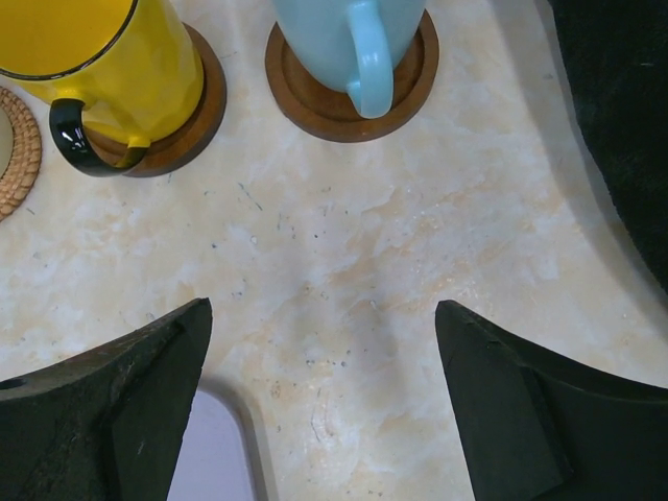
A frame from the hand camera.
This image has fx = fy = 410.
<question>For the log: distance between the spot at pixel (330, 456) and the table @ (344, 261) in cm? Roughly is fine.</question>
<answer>11</answer>
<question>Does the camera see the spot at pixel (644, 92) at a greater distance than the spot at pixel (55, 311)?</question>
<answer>Nope</answer>
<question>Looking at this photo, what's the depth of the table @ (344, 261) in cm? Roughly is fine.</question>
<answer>25</answer>
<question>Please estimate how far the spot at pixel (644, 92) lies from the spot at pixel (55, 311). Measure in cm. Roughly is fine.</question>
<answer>35</answer>
